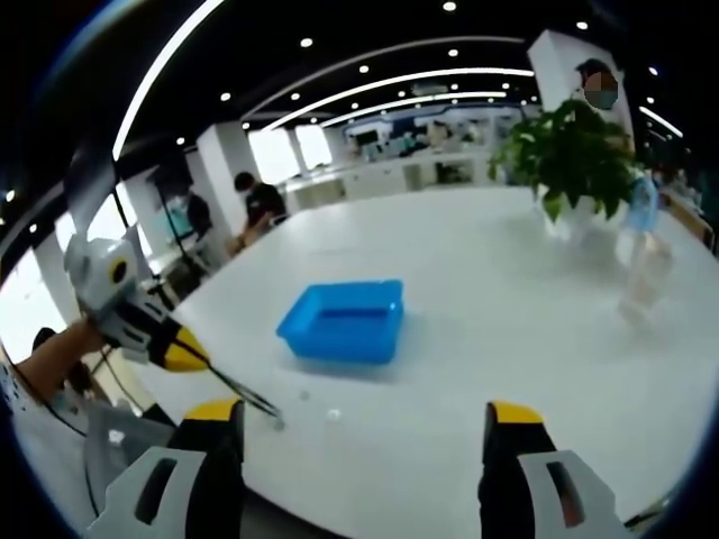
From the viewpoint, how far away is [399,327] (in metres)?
0.34

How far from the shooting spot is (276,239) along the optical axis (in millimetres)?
937

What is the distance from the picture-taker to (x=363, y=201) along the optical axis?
1.10 metres

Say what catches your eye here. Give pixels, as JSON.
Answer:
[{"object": "tweezers", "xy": [240, 391]}]

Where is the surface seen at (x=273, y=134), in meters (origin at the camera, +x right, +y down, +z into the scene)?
(-1.993, -3.465, 4.319)

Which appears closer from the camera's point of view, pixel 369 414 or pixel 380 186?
pixel 369 414

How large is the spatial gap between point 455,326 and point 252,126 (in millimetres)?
5184

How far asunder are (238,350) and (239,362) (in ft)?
0.11

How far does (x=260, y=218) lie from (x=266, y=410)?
6.851 ft

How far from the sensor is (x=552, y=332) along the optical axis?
0.25 meters

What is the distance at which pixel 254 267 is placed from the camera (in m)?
0.73

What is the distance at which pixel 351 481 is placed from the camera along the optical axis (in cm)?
18.1

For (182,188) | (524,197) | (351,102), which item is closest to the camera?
(524,197)

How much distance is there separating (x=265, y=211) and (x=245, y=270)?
149.2 cm

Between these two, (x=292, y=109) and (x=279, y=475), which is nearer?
(x=279, y=475)

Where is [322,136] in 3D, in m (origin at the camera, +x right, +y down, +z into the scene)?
(-1.014, -3.945, 5.280)

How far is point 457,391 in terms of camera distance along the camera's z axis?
24.0 cm

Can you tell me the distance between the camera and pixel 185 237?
4.905 ft
